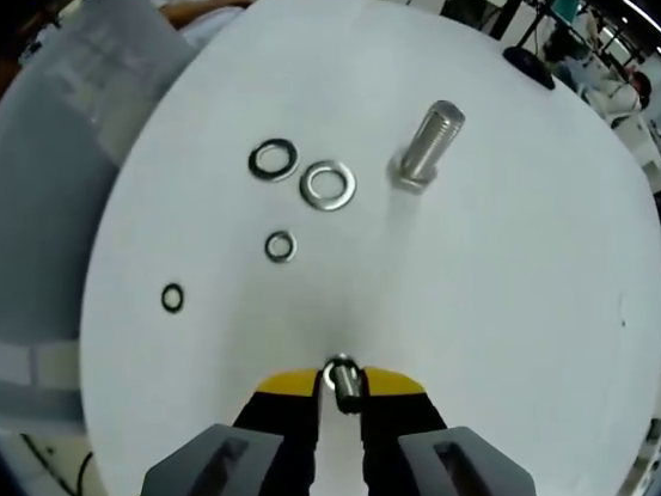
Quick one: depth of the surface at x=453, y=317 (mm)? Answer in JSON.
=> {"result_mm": 140}
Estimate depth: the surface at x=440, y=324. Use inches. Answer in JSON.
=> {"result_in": 5.5}
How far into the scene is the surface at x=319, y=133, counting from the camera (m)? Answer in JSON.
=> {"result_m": 0.170}
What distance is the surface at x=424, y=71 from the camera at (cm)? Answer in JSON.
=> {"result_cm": 20.2}
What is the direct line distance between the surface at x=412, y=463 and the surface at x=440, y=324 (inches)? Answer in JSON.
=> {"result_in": 4.2}
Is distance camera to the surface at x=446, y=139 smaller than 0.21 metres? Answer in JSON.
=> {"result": true}
